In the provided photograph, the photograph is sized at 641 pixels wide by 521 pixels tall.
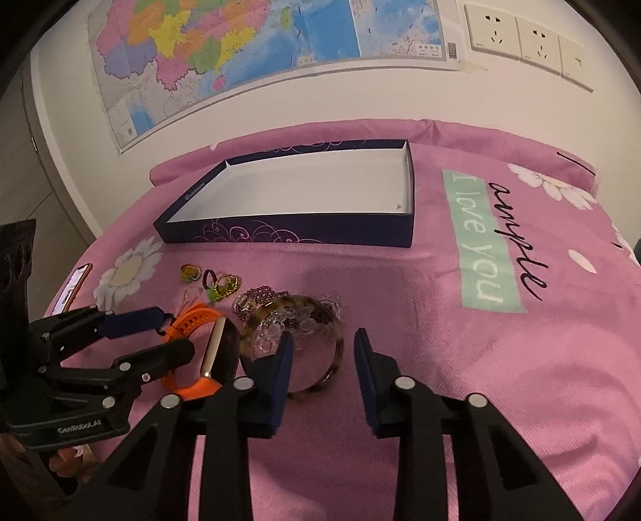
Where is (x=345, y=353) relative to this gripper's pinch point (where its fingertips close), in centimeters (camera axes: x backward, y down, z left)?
(-0.9, 0.8, -1.3)

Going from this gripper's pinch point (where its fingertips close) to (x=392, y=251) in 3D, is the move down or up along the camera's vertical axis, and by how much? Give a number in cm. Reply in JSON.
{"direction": "up", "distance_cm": 5.7}

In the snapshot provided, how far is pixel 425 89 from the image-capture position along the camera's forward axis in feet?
0.90

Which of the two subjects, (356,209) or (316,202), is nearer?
(356,209)

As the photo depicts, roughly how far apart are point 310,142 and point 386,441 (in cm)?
43.0

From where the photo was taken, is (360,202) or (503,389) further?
(360,202)

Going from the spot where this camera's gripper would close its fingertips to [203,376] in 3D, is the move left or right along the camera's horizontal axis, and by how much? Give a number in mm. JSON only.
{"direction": "left", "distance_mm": 67}

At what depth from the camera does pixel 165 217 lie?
27.1 centimetres

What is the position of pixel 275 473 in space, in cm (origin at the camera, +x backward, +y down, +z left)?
(-9.5, 10.0, 2.3)

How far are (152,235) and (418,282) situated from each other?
0.36 metres

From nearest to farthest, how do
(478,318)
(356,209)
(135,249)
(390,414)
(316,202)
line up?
1. (390,414)
2. (478,318)
3. (356,209)
4. (316,202)
5. (135,249)

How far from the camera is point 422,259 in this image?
0.574ft

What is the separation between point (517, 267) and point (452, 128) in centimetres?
27.5

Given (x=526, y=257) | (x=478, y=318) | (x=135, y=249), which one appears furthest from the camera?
(x=135, y=249)

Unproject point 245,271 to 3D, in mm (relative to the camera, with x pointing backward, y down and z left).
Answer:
(-205, -6, 65)

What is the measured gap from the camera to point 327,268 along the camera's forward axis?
0.615ft

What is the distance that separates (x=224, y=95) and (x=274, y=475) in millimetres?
565

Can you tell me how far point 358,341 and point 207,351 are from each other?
0.09 metres

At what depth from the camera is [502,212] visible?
194 millimetres

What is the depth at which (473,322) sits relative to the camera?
5.14 inches

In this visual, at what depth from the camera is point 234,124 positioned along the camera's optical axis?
0.41 m

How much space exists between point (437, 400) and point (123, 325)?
7.99 inches

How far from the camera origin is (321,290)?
17.4cm

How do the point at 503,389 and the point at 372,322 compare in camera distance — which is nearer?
the point at 503,389

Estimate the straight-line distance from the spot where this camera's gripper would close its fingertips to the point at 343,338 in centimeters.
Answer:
1.3

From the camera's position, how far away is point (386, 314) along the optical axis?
0.15m

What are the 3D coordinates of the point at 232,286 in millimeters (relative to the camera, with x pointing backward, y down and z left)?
(-191, 7, 72)
